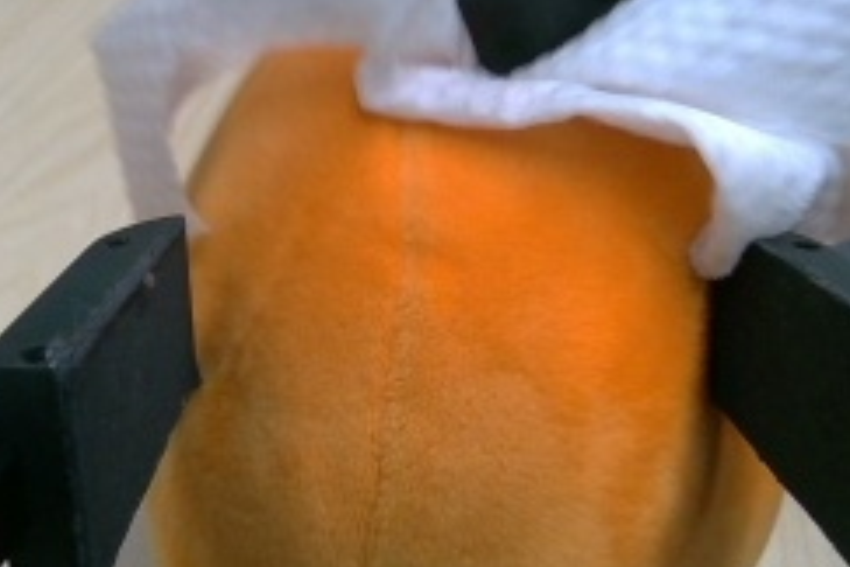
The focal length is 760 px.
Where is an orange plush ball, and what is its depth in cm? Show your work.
Location: (456, 467)
Endpoints: (197, 341), (701, 341)
Apparent size = 701 - 197 = 504 px
Real size: about 6.1 cm
Depth = focal length * real size / apparent size = 760 * 6.1 / 504 = 9.2 cm
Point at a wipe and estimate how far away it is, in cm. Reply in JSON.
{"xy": [771, 61], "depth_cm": 9.9}
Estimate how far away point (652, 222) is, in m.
0.09
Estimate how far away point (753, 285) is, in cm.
8.5
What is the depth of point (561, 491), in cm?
9.5
